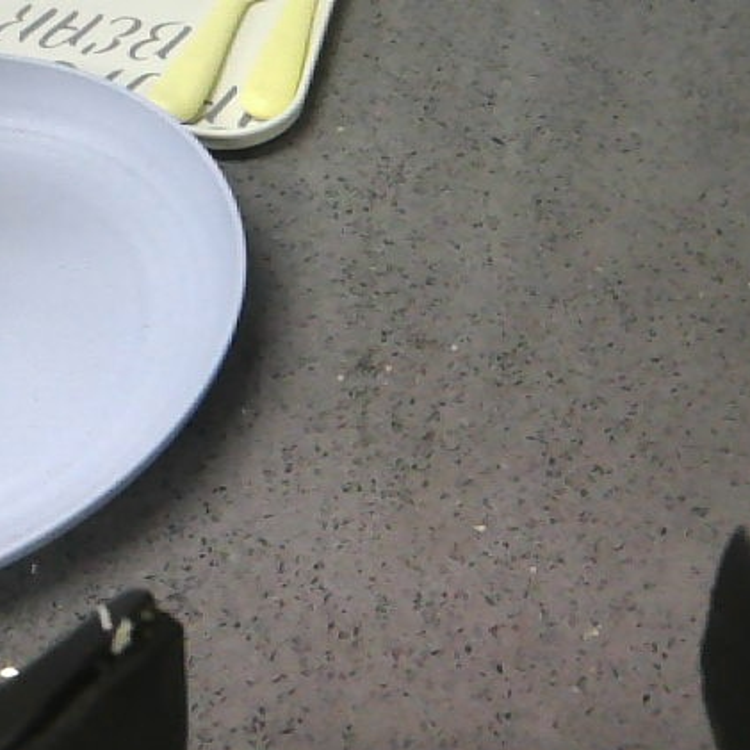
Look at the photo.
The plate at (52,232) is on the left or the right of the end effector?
left
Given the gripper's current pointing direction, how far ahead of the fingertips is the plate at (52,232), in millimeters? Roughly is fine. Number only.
230
